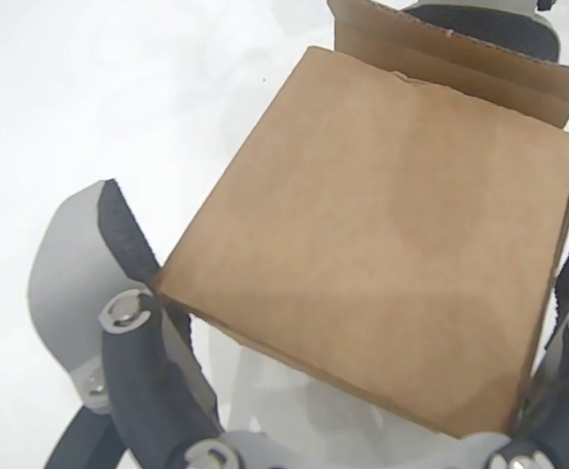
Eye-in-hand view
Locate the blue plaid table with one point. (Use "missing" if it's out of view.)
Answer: missing
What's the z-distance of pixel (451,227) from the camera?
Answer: About 0.091 m from the camera.
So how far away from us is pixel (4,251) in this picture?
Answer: The camera is 0.206 m from pixel (4,251).
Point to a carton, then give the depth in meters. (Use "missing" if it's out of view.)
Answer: (385,240), 0.092 m
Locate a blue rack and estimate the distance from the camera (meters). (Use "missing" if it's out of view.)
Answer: missing
